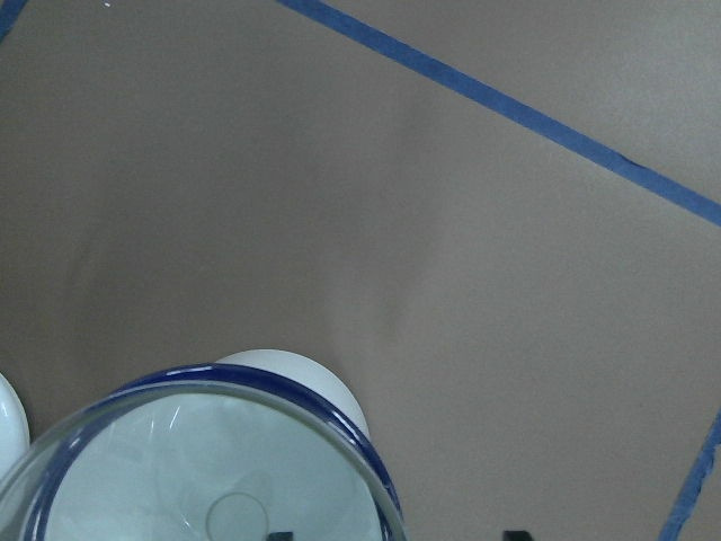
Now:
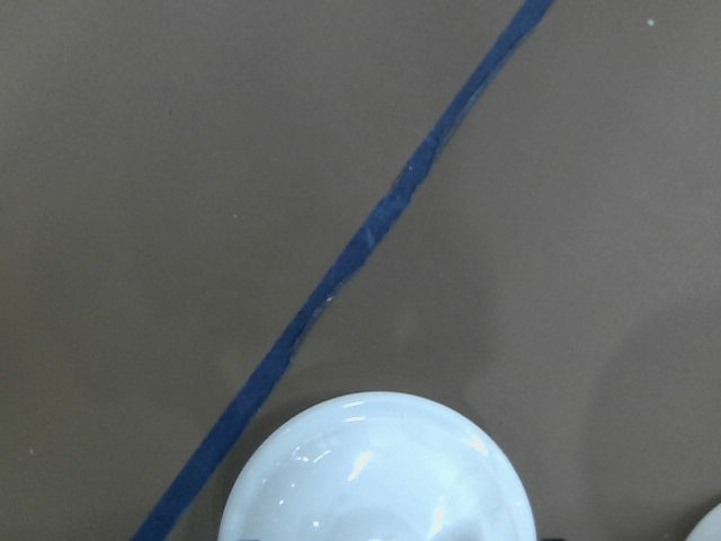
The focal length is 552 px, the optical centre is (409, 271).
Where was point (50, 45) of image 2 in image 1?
out of view
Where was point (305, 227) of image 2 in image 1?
out of view
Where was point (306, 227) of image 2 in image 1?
out of view
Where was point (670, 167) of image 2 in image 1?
[166, 119]
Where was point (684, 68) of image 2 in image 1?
[169, 34]
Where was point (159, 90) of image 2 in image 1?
out of view
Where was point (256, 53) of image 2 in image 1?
out of view
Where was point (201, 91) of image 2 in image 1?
out of view
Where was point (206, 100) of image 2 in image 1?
out of view
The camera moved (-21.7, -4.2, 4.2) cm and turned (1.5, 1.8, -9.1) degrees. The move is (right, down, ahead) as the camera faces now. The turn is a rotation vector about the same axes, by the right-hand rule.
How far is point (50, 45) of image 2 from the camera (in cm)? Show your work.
Same point in image 1: out of view, so can't triangulate
Estimated depth ≈ 20.3 cm
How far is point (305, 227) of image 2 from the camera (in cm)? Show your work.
Same point in image 1: out of view, so can't triangulate
Estimated depth ≈ 20.7 cm
